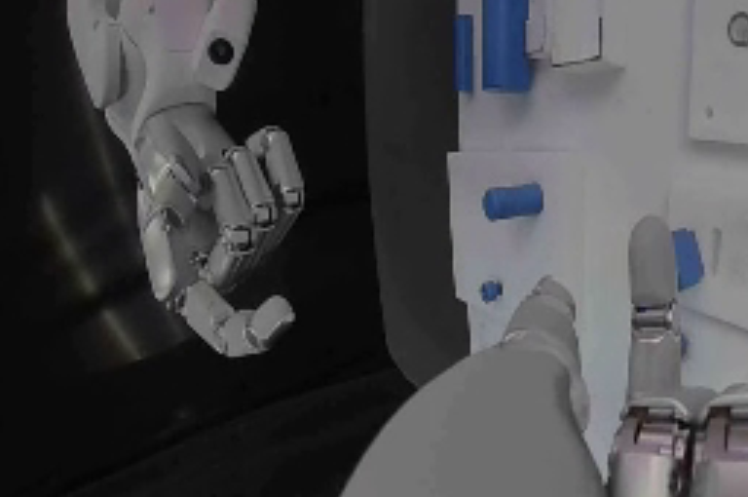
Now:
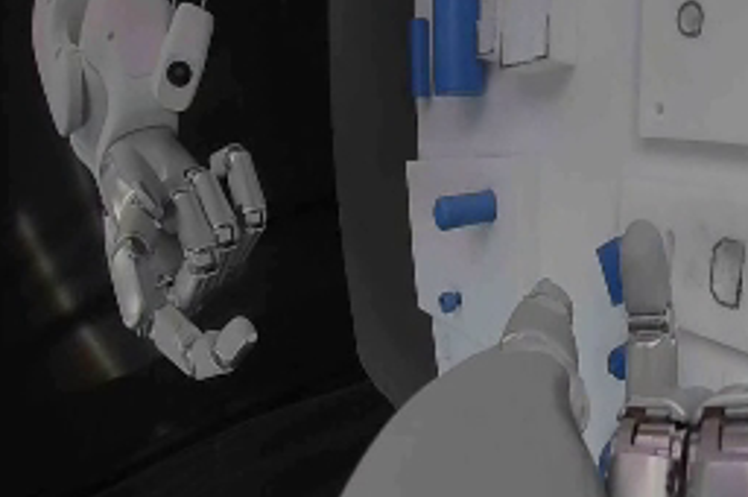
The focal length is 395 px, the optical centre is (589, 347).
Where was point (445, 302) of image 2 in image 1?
[486, 291]
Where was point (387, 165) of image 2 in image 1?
[422, 157]
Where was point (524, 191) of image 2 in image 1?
[571, 186]
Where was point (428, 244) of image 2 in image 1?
[468, 234]
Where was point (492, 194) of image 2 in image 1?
[538, 187]
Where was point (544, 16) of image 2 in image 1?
[597, 18]
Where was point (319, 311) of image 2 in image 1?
[346, 300]
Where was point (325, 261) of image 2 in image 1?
[353, 251]
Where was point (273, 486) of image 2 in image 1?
[298, 470]
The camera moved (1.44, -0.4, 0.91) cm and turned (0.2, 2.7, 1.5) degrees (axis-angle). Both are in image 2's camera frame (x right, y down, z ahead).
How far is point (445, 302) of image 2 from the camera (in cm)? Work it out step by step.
Match in image 1: (486, 291)
Lens distortion: too large to triangulate
Estimated depth ≈ 27.7 cm
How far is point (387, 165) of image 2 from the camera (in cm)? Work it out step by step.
Match in image 1: (422, 157)
Lens distortion: too large to triangulate
Estimated depth ≈ 36.3 cm
